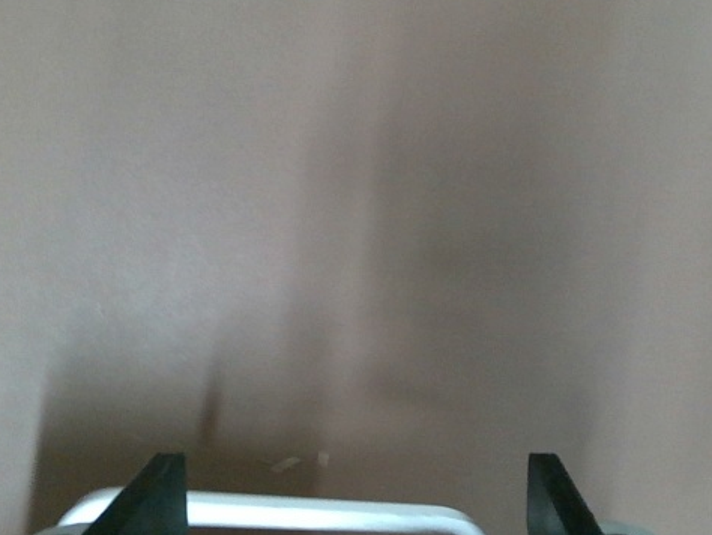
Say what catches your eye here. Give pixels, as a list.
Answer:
- white handle (313,517)

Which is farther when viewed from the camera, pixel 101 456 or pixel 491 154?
pixel 491 154

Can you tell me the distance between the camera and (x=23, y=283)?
1.181ft

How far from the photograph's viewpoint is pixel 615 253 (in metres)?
0.419

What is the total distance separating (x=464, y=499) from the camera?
1.338 feet

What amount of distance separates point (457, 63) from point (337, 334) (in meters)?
0.203

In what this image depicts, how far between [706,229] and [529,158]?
15.7 centimetres

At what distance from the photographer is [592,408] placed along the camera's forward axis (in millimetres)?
421

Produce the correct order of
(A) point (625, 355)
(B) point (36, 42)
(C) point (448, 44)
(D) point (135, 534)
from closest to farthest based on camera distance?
(D) point (135, 534), (B) point (36, 42), (C) point (448, 44), (A) point (625, 355)

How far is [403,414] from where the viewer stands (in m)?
0.399

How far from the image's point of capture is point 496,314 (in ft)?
1.335

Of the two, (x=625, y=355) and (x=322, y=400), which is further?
(x=625, y=355)

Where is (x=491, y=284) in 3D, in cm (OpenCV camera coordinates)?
(9.6, 1.2, 40.6)

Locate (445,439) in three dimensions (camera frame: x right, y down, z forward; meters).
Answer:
(0.062, 0.119, 0.404)

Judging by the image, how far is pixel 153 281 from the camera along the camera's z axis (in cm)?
37.1

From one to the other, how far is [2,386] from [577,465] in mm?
384

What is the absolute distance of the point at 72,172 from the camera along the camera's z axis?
0.361 m

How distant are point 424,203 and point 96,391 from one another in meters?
0.239
